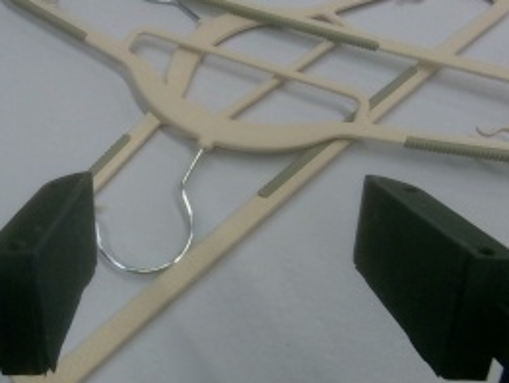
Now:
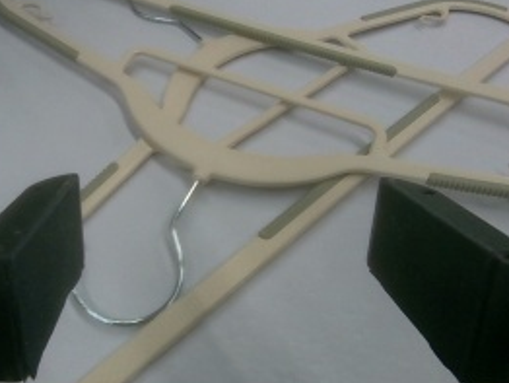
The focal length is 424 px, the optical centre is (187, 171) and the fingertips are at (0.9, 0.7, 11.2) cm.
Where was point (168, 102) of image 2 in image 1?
[171, 78]
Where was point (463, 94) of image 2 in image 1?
[439, 66]
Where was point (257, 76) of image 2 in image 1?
[252, 53]
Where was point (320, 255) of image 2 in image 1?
[312, 210]
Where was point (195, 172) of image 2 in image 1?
[199, 140]
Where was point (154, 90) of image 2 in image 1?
[158, 67]
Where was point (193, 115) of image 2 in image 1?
[195, 89]
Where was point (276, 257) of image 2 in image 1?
[274, 212]
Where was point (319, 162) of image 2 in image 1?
[310, 129]
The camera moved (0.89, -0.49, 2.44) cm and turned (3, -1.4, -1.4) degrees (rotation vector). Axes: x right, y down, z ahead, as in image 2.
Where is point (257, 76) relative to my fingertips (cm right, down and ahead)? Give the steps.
In image 1: (252, 53)
Lens distortion: small
Corrected for the turn = (252, 53) rotated by (-3, 1.4, 1.4) degrees = (264, 78)
Parallax in x = 264 - 257 = 7 px, too small to triangulate
Depth ~ 26.0 cm
Right of the camera = (x - centre x) * depth / focal length = (257 - 187) * 26.0 / 424 = 4.3 cm
Down from the camera = (y - centre y) * depth / focal length = (76 - 171) * 26.0 / 424 = -5.8 cm
From the fingertips = (right, down, depth) - fingertips = (4.3, -5.8, 26.0) - (0.9, 0.7, 11.2) = (3.4, -6.5, 14.8) cm
Between the fingers? no
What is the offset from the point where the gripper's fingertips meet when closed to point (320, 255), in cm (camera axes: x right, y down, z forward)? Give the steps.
In image 1: (312, 210)
Lens distortion: small
Corrected for the turn = (312, 210) rotated by (-3, 1.4, 1.4) degrees = (323, 236)
Parallax in y = 236 - 255 = -19 px
Pixels from centre = 236 - 171 = 65 px
Depth = (focal length * move down - pixels from centre * move ahead) / parallax = (424 * (-0.49) - 65 * 2.44) / (-19) = (-207.76 - 158.6) / (-19) = -366.36 / (-19) = 19.3 cm
Right of the camera = (x - centre x) * depth / focal length = (320 - 187) * 19.3 / 424 = 6.1 cm
Down from the camera = (y - centre y) * depth / focal length = (255 - 171) * 19.3 / 424 = 3.8 cm
From the fingertips = (right, down, depth) - fingertips = (6.1, 3.8, 19.3) - (0.9, 0.7, 11.2) = (5.2, 3.1, 8.1) cm
Between the fingers? no
